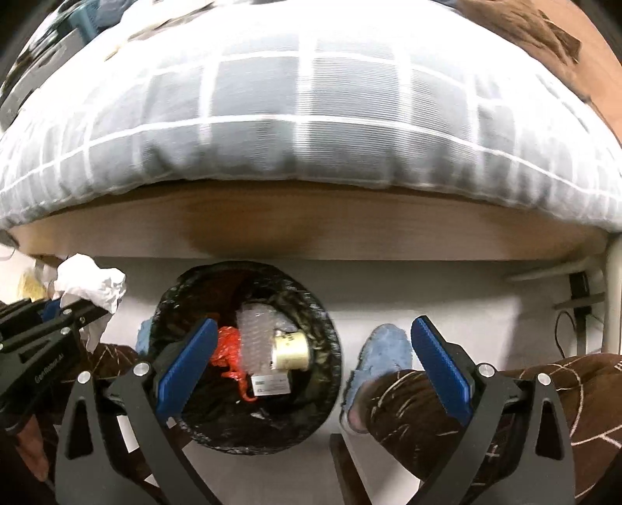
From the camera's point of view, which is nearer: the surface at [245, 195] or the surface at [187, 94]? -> It looks like the surface at [187, 94] is nearer.
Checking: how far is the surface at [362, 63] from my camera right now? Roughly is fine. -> About 9 centimeters.
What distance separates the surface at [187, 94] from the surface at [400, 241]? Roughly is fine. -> Roughly 25 centimeters.
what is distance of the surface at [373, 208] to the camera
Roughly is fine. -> Roughly 20 centimeters.
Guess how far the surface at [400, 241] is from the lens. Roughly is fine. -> The surface at [400, 241] sits about 26 centimeters away.
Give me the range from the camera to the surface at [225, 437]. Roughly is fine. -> 24 centimeters, roughly.
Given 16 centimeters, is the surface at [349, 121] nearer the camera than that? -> Yes.
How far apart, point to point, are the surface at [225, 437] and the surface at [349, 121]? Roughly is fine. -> It comes to 38 centimeters.
